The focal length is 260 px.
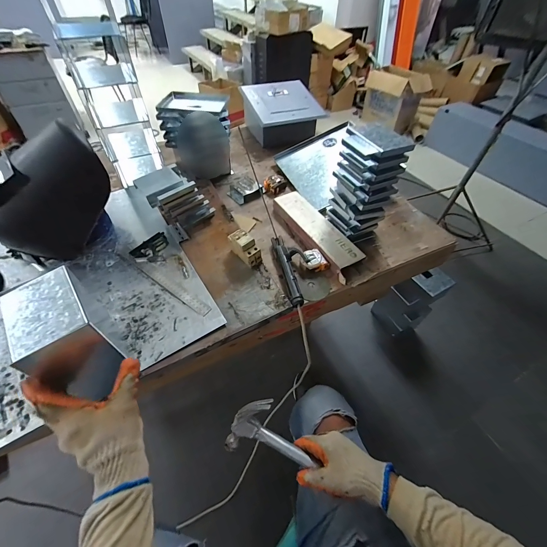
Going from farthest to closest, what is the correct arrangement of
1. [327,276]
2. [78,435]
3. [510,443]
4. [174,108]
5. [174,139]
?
[510,443] → [174,139] → [174,108] → [327,276] → [78,435]

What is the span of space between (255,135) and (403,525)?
1.196 m

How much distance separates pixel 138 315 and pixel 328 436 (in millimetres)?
446

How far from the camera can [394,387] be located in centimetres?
109.5

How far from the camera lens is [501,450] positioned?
979 millimetres

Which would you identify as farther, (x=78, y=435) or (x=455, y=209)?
(x=455, y=209)

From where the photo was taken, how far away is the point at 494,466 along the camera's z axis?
95.4cm

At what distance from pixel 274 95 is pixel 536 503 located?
1.724 metres

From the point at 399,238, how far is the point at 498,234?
4.753 feet

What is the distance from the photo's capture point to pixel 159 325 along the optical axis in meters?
0.529

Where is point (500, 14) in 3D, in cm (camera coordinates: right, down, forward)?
(89.5, -101.7, 103.9)

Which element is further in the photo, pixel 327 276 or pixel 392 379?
pixel 392 379

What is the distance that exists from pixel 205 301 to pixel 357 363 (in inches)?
33.43

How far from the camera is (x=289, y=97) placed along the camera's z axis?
104.4 centimetres

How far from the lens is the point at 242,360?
116.7 cm

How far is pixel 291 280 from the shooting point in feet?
1.951

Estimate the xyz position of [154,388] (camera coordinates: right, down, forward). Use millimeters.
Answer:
(-478, 462, 1062)

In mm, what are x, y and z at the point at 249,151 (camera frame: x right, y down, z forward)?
(-90, -458, 994)

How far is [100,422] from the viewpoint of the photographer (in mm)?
340

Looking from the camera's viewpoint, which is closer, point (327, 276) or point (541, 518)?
point (327, 276)

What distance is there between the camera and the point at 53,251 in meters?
0.592

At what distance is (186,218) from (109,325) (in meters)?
0.334

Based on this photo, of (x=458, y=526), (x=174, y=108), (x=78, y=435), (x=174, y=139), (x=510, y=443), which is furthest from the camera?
(x=510, y=443)
